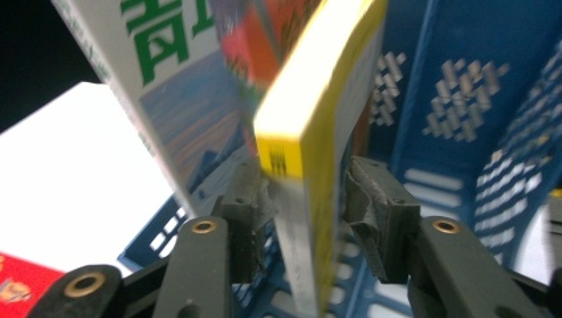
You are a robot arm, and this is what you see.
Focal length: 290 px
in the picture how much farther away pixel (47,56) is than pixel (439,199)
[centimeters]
approx. 82.9 cm
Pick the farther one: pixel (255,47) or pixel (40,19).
pixel (40,19)
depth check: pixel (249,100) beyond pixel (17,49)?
no
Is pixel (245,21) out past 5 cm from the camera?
yes
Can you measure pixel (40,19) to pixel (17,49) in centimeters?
approx. 14.7 cm
